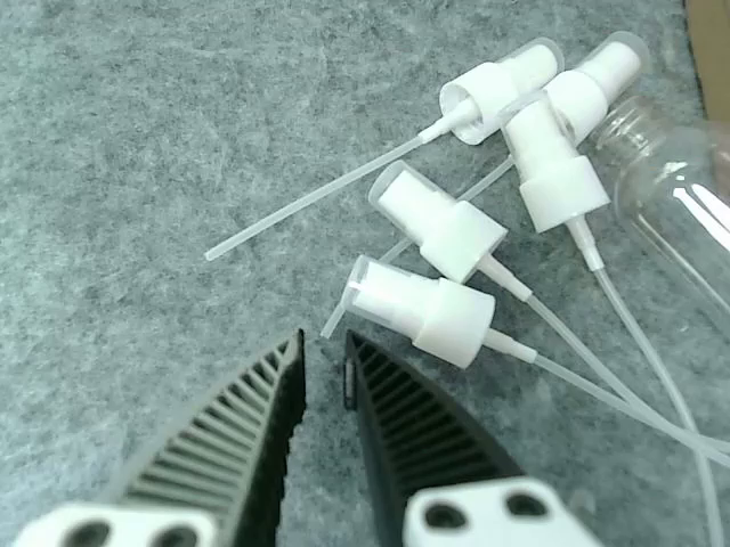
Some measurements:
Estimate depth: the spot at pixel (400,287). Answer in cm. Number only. 14.2
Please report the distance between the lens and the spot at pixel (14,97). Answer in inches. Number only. 7.6
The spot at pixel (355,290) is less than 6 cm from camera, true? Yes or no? no
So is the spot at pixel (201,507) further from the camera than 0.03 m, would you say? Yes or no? yes
